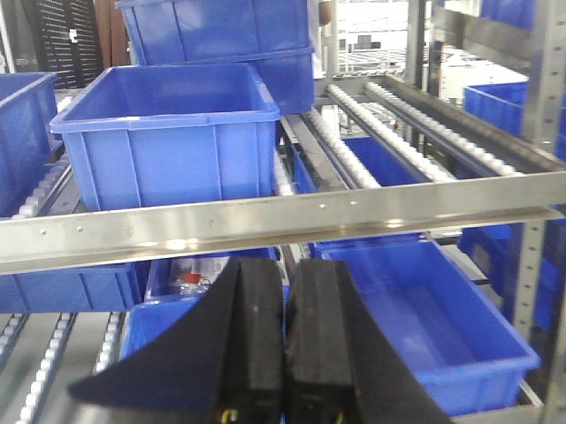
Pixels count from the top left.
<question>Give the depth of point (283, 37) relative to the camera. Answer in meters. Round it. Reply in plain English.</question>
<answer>The distance between the camera and point (283, 37) comes out to 1.11m.</answer>
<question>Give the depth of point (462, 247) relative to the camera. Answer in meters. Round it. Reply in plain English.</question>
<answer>The distance between the camera and point (462, 247) comes out to 1.55m.</answer>
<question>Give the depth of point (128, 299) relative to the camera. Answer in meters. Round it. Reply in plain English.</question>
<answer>The distance between the camera and point (128, 299) comes out to 1.21m.</answer>
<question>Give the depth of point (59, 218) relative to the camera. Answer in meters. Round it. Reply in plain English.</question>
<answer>The distance between the camera and point (59, 218) comes out to 0.70m.</answer>
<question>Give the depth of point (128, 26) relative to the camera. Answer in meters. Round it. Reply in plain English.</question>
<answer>The distance between the camera and point (128, 26) comes out to 1.00m.</answer>
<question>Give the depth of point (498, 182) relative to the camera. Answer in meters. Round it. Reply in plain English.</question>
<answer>The distance between the camera and point (498, 182) comes out to 0.79m.</answer>
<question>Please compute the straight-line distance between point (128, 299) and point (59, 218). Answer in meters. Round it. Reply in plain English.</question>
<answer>Measured in 3D, the distance from point (128, 299) to point (59, 218) is 0.58m.</answer>
